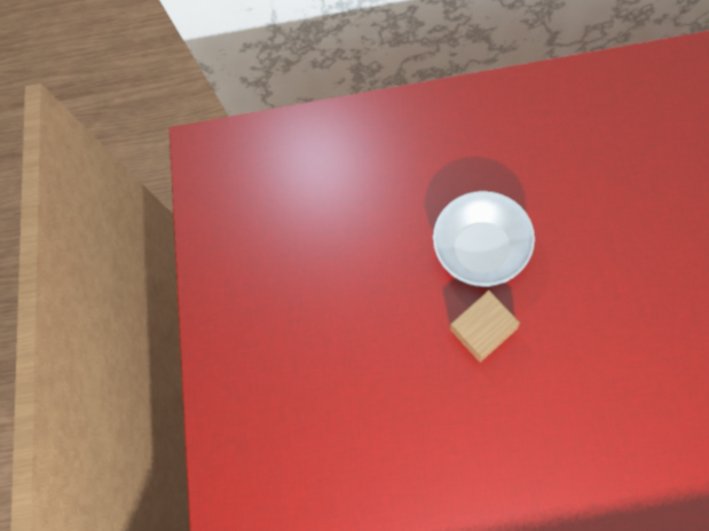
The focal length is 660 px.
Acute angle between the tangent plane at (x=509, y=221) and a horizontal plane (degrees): 43
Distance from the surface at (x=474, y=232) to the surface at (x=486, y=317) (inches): 4.9
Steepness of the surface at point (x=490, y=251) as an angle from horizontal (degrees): 0
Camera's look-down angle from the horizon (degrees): 70
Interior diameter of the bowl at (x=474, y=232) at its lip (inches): 4.7
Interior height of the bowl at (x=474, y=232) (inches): 1.3
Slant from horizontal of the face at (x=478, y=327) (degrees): 0
